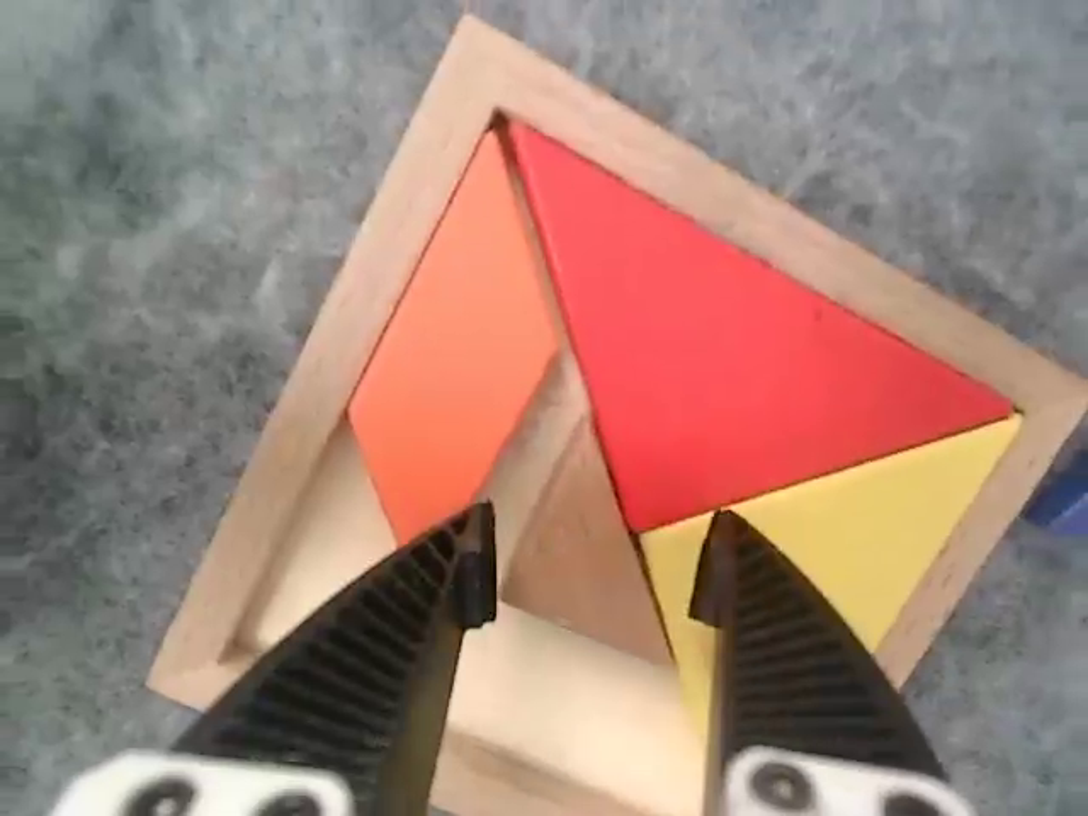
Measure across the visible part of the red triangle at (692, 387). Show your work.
Physical size ~ 4.6 cm
Edges: (623, 510), (764, 262)
Size in the image = sqrt((764 - 623)**2 + (510 - 262)**2) = 285 px
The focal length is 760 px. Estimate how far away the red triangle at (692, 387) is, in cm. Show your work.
Depth = focal length * physical size / size in the image = 760 * 4.6 / 285 = 12.3 cm
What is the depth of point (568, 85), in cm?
11.6
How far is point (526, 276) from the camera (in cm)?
12.0
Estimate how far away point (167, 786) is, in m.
0.071
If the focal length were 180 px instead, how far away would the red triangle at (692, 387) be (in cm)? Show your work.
Depth = focal length * physical size / size in the image = 180 * 4.6 / 285 = 2.9 cm
